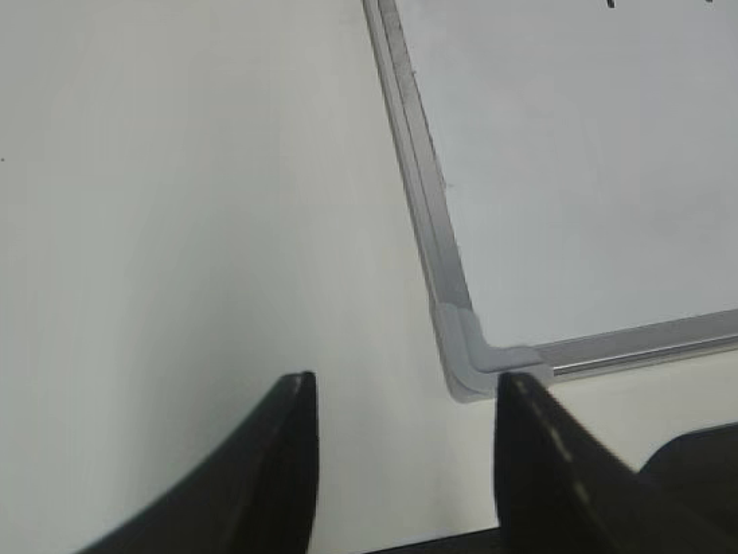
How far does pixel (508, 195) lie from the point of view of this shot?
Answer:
About 0.368 m
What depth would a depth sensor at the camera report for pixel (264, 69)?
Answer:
About 0.411 m
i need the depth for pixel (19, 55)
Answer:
About 0.422 m
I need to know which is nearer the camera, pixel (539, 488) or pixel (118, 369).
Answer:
Pixel (539, 488)
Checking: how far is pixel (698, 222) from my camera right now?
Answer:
About 0.358 m
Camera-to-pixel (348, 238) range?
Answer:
About 0.364 m
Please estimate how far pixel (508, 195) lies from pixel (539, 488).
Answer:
About 0.294 m
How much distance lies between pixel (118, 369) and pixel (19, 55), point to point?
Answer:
About 0.224 m
